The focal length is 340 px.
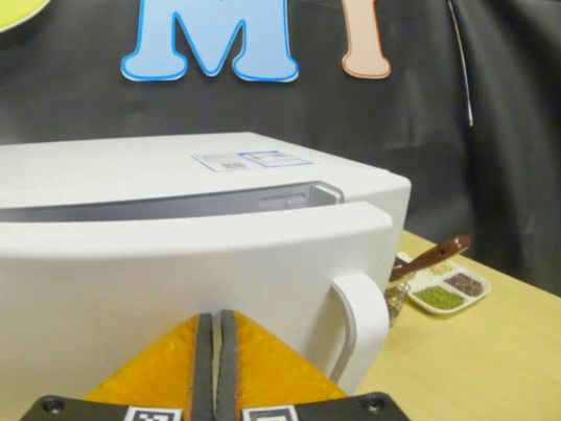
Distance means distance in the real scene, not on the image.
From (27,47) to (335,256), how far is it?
0.553m

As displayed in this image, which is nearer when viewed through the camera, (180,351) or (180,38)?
(180,351)

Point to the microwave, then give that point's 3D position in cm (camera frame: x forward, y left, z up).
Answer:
(134, 201), at (17.7, 8.2, 0.5)

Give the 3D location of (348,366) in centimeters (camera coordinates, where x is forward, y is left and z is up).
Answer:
(15.2, -3.8, -9.0)

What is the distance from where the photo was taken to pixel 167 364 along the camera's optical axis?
104 mm

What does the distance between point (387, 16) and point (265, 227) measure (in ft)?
3.030

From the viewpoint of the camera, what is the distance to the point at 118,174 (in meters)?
0.216

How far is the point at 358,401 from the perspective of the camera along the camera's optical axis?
0.079 metres

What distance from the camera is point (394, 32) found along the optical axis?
78.4 centimetres

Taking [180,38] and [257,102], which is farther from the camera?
[257,102]

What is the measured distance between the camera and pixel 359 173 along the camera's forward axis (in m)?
0.263

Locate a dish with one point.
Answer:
(447,291)

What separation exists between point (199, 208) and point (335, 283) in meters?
0.094

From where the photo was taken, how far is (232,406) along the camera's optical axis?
8.3cm

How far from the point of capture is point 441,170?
3.120 feet

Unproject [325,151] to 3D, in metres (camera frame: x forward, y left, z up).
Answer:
(0.725, -0.102, 0.144)

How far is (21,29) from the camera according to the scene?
33.1 cm

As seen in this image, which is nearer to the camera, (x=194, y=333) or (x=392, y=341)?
(x=194, y=333)

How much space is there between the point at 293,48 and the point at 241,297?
64.4 centimetres
